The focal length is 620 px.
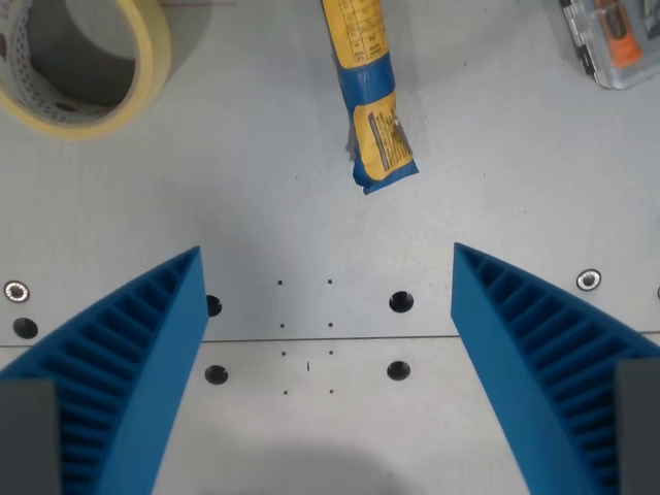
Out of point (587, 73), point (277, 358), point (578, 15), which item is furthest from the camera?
point (277, 358)

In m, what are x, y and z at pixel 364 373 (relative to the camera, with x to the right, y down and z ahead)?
(0.024, 0.092, 0.480)

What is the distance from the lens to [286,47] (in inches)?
15.08

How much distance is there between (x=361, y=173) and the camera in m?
0.389

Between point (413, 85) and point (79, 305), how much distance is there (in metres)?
0.281

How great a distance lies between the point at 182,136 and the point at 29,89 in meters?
0.090

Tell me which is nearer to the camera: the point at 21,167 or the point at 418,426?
the point at 21,167

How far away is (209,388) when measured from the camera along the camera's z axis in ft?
1.590

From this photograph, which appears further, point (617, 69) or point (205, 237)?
point (205, 237)

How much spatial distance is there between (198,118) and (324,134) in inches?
3.19

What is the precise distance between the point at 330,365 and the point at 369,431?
0.070 m

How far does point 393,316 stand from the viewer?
462mm

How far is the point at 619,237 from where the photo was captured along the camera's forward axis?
0.436m

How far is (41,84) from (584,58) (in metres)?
0.326

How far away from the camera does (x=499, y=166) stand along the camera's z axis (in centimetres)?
41.4

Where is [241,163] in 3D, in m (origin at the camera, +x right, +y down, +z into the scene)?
(-0.061, -0.060, 0.413)

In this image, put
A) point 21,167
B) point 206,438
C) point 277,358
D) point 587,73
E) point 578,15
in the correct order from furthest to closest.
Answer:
point 206,438 > point 277,358 > point 21,167 > point 587,73 > point 578,15

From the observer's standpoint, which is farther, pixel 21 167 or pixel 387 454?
pixel 387 454

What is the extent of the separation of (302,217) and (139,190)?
4.35 inches

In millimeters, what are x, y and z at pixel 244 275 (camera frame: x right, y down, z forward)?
(-63, 16, 446)

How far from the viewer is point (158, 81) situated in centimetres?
36.2

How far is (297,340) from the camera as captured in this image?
468mm

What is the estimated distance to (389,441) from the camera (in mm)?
507
